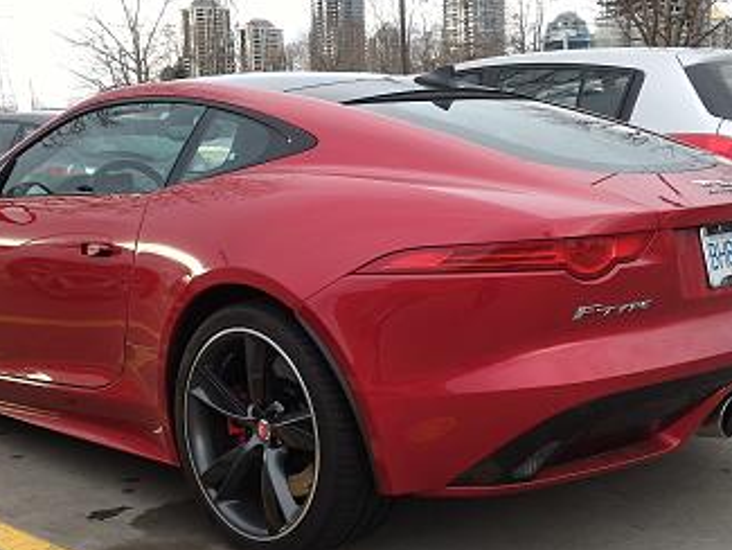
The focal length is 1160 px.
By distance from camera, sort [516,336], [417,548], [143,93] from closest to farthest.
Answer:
[516,336] < [417,548] < [143,93]

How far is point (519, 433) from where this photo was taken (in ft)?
9.31

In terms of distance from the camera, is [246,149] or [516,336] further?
[246,149]

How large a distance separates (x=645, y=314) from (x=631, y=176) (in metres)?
0.45

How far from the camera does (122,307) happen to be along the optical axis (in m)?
3.62

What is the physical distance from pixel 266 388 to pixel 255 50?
2986 centimetres

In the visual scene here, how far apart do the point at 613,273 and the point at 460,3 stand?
27.8 metres

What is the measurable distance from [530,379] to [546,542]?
781mm

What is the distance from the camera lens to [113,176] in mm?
3877

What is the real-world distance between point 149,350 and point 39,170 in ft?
3.58

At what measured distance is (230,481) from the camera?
338 centimetres

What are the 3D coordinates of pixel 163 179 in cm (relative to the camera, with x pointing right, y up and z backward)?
(-64, 30, -368)

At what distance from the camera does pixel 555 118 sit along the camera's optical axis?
3876 millimetres

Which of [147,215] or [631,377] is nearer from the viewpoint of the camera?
[631,377]

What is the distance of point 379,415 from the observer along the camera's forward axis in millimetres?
2916

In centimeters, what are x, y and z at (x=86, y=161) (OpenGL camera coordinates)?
(-97, 40, -407)

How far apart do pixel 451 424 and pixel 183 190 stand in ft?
3.99

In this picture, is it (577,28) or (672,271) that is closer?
(672,271)

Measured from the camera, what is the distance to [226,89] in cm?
377

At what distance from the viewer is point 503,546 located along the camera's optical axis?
3.35m

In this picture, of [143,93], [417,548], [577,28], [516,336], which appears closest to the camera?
[516,336]

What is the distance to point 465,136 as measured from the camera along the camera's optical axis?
11.1 feet

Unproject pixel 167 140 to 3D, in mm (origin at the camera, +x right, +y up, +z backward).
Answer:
(-644, 435, -3788)
